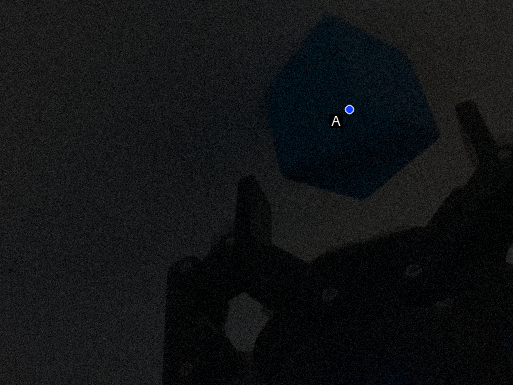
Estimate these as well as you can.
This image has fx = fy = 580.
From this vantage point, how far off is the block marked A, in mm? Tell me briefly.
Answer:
The block marked A lies at roughly 215 mm from the camera.
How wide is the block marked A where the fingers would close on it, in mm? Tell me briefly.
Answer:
To grasp the block marked A, the gripper must open about 67 mm.
